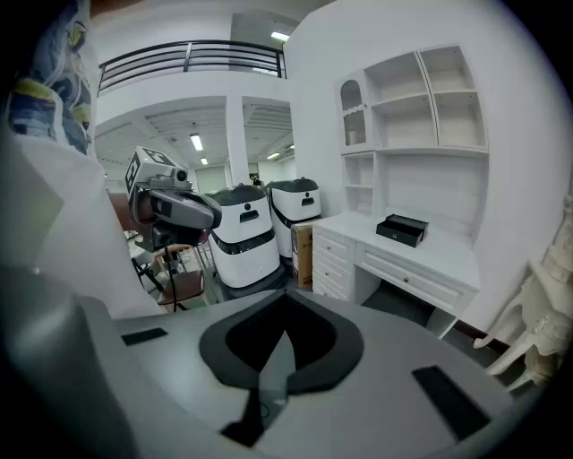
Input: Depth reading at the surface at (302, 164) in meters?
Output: 1.86 m
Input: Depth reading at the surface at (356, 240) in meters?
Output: 0.67 m
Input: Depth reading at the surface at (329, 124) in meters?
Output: 1.23 m
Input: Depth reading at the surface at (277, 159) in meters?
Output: 4.49 m
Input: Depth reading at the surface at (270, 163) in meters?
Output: 4.59 m
